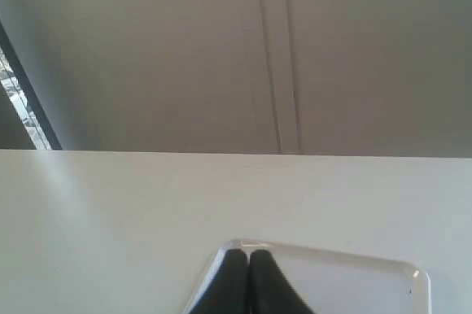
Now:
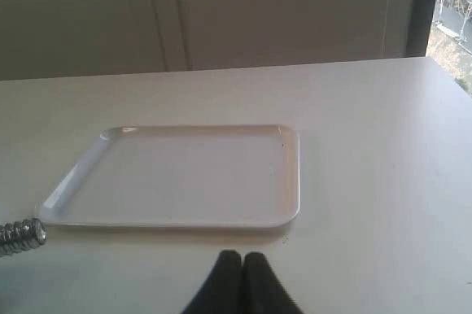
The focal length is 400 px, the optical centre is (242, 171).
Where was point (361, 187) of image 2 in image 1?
out of view
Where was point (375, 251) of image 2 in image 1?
out of view
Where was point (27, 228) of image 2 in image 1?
out of view
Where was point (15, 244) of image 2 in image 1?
out of view
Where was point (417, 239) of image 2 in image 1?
out of view
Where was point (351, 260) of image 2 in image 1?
out of view
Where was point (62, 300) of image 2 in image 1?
out of view
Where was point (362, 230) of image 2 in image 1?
out of view
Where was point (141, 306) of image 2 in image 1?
out of view
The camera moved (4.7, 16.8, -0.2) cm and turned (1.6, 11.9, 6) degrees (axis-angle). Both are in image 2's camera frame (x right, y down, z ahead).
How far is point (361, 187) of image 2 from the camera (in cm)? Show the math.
In image 1: out of view, so can't triangulate
Depth by eye ~ 41.6 cm
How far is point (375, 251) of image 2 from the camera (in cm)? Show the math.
In image 1: out of view, so can't triangulate
Depth by eye ~ 34.5 cm
